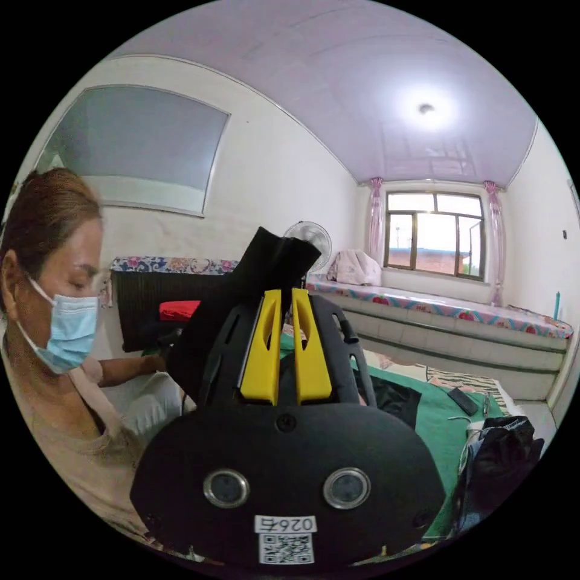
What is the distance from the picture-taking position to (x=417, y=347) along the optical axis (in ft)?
4.104

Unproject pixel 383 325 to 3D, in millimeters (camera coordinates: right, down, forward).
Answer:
(889, 313, 1454)

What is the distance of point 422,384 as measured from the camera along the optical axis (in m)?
0.663

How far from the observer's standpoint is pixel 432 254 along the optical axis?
2.430 m

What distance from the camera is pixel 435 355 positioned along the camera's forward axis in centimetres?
113.4

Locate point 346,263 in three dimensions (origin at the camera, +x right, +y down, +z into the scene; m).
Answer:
(0.880, -0.460, 2.558)

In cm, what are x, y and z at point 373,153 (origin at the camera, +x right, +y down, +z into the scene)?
(137.6, -231.4, 205.9)

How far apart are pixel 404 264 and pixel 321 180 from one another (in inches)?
84.20

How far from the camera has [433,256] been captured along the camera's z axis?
2428 millimetres

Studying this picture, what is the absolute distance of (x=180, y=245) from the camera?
1.141m

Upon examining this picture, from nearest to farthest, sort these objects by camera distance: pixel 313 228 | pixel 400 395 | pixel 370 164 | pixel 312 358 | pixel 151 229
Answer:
pixel 312 358
pixel 400 395
pixel 151 229
pixel 313 228
pixel 370 164

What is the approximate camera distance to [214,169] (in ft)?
3.796

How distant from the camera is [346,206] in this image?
2.719 metres

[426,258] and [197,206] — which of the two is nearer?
[197,206]

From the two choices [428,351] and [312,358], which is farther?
[428,351]

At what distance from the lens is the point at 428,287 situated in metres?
2.493

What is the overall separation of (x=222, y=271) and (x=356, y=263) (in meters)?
1.975

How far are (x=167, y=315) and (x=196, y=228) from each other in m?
0.828

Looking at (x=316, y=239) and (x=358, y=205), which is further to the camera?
(x=358, y=205)

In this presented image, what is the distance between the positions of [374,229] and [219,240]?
2794 mm

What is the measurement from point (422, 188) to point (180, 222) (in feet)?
12.788

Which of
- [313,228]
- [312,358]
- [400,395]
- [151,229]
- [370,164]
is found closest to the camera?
[312,358]

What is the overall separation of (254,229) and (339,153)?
2242mm
